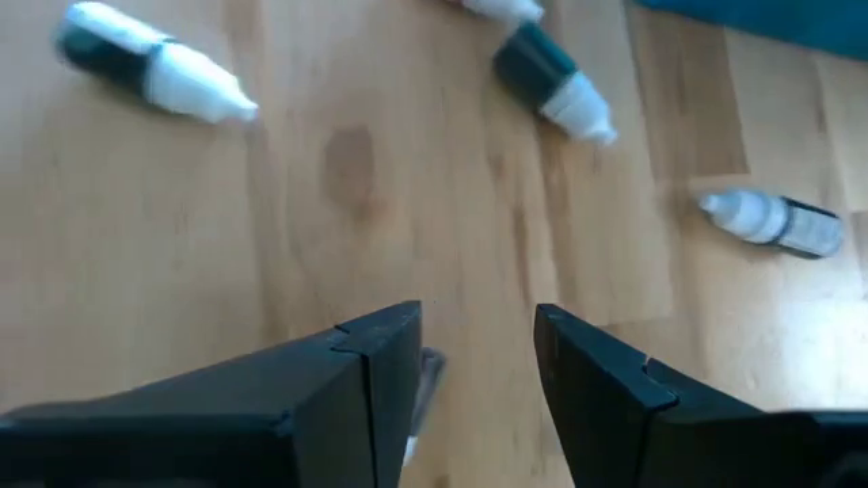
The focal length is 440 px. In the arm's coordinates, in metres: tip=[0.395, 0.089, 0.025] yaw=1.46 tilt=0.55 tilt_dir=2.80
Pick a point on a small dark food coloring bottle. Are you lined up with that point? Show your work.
Small dark food coloring bottle: at (537, 72)
Where the gripper would land: (461, 320)
Error right in the picture ≈ 0.022 m
Error up in the picture ≈ 0.079 m
Picture right, in the arm's axes = (cos(yaw), sin(yaw)) = (cos(1.46), sin(1.46)) = (0.111, 0.994)
Picture up, in the arm's axes = (-sin(yaw), cos(yaw)) = (-0.994, 0.111)
Move = error right * picture right + error up * picture up = 0.022 * (0.111, 0.994) + 0.079 * (-0.994, 0.111) = (-0.076, 0.031) m
New position = tip + move = (0.395, 0.089) + (-0.076, 0.031) = (0.319, 0.120) m
Length of the move = sqrt((-0.076)^2 + 0.031^2) = 0.082 m
Lined up (within 0.02 m)? 0.082 >= 0.02, so no
